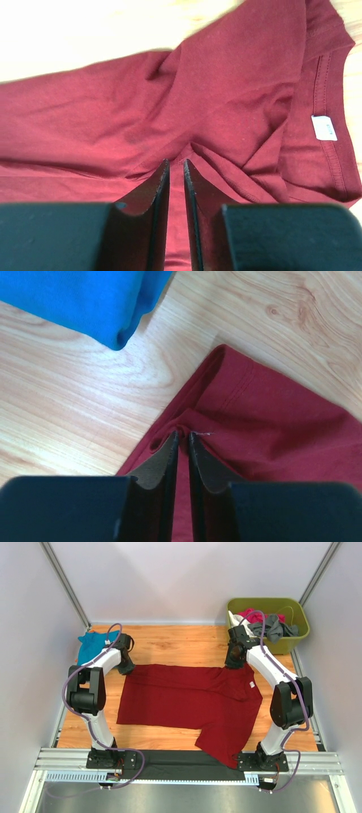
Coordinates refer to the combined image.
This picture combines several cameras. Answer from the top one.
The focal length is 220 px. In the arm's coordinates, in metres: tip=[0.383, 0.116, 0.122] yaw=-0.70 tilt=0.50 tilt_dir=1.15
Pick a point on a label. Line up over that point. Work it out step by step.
Label: pixel (324, 127)
Spot straight below the gripper: (189, 123)
Error right in the picture ≈ 0.133 m
Error up in the picture ≈ 0.001 m
Picture right, in the arm's axes = (cos(yaw), sin(yaw)) = (cos(-0.70), sin(-0.70)) = (0.765, -0.644)
Picture up, in the arm's axes = (-sin(yaw), cos(yaw)) = (0.644, 0.765)
Move = error right × picture right + error up × picture up = 0.133 × (0.765, -0.644) + 0.001 × (0.644, 0.765) = (0.102, -0.085) m
Goal = tip + move = (0.383, 0.116) + (0.102, -0.085) = (0.485, 0.031) m
Distance to move = √(0.102² + (-0.085)²) = 0.133 m
Lined up already (within 0.02 m)? 0.133 ≥ 0.02, so no
